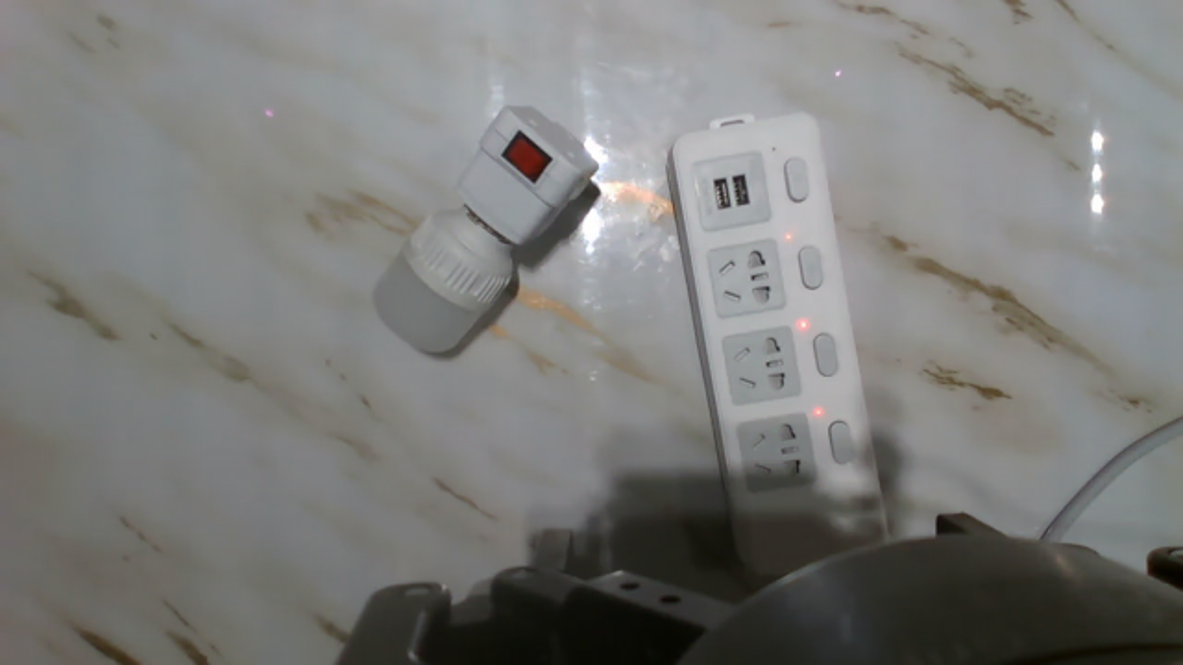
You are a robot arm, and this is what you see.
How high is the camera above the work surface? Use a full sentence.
The lens's height over the work surface is 42.6 centimeters.
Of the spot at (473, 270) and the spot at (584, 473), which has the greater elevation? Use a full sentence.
Of the spot at (473, 270) and the spot at (584, 473), the spot at (473, 270) is higher.
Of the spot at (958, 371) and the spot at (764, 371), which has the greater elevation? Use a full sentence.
Of the spot at (958, 371) and the spot at (764, 371), the spot at (764, 371) is higher.
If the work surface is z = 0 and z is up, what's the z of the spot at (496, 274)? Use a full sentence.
Relative to the work surface, the height of the spot at (496, 274) is 4.3 centimeters.
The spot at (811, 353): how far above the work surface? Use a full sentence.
The spot at (811, 353) is 3.0 centimeters above the work surface.
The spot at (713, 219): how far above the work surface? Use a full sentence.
Relative to the work surface, the height of the spot at (713, 219) is 2.9 centimeters.
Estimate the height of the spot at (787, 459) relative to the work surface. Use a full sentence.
Relative to the work surface, the height of the spot at (787, 459) is 3.1 centimeters.
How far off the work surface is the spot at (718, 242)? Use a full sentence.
The spot at (718, 242) is 2.9 centimeters above the work surface.
